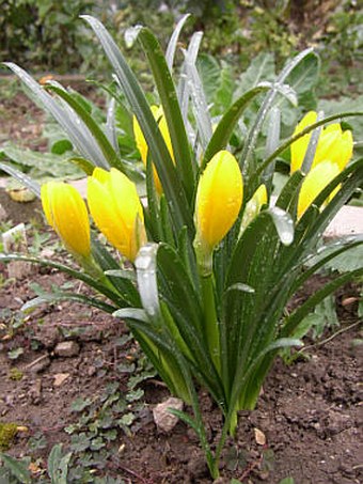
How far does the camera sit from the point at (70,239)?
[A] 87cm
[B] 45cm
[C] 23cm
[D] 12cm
B
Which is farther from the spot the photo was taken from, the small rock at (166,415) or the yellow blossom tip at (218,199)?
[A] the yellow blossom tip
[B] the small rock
B
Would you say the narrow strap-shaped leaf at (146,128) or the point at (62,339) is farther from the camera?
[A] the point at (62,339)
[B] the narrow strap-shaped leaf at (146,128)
A
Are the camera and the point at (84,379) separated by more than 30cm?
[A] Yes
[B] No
A
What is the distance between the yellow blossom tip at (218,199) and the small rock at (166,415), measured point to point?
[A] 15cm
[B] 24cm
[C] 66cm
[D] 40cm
A
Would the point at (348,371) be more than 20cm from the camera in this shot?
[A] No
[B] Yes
B
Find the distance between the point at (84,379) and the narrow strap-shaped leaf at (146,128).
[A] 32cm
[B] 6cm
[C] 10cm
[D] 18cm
D
